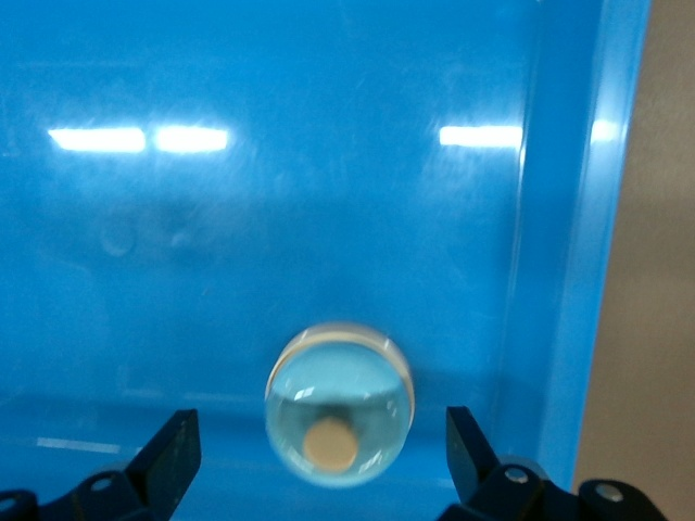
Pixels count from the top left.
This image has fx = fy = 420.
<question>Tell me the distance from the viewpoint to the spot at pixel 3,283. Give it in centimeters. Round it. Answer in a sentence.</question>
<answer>The range from the camera to the spot at pixel 3,283 is 20 cm.</answer>
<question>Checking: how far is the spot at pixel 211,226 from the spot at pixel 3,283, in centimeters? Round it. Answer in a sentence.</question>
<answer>Going straight from the spot at pixel 211,226 to the spot at pixel 3,283 covers 11 cm.</answer>
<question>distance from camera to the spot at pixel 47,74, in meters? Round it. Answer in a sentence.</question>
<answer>The distance from the camera to the spot at pixel 47,74 is 0.18 m.</answer>
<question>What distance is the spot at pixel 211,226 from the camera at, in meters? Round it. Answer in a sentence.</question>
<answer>The spot at pixel 211,226 is at a depth of 0.18 m.</answer>
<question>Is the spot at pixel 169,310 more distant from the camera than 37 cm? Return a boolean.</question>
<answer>False</answer>
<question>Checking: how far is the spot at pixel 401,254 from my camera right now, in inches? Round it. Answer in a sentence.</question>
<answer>The range from the camera to the spot at pixel 401,254 is 7 in.</answer>
